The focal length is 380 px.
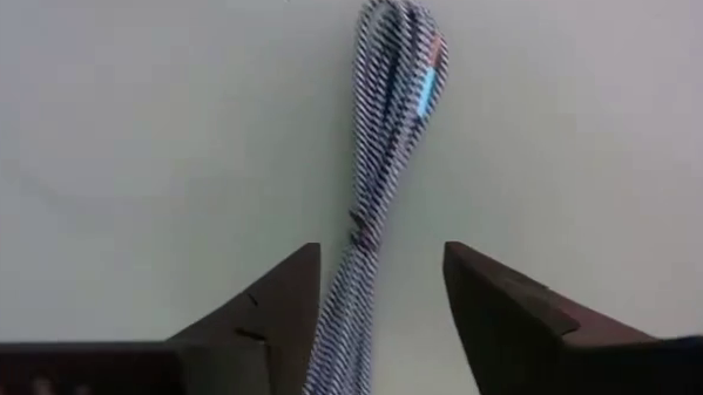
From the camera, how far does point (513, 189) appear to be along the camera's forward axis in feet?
0.486

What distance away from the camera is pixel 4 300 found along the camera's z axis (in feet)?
0.533

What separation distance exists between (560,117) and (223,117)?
13.1cm

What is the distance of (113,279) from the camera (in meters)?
0.159

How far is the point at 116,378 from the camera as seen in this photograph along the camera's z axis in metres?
0.034

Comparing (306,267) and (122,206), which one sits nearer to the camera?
(306,267)

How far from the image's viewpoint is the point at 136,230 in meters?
0.158

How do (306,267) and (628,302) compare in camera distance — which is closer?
(306,267)

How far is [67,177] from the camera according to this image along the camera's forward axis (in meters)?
0.160

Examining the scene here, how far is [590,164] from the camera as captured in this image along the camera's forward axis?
14.5 centimetres

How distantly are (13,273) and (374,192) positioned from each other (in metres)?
0.158

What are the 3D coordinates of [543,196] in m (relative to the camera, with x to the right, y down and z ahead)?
(0.075, 0.000, 0.147)

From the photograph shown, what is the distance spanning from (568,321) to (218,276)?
13.2 cm

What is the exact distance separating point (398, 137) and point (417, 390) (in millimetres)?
110

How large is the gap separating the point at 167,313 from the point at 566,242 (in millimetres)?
165

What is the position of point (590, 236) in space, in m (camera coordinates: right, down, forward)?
(0.094, 0.015, 0.148)

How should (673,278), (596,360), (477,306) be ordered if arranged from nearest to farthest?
1. (596,360)
2. (477,306)
3. (673,278)

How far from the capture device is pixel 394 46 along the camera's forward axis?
119mm

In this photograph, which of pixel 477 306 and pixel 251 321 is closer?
pixel 251 321

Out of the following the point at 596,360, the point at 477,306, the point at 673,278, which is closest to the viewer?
the point at 596,360

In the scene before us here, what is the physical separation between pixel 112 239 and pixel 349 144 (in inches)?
4.20

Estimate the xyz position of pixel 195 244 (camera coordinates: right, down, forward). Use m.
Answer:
(-0.064, 0.019, 0.157)

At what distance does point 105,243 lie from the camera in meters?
0.159
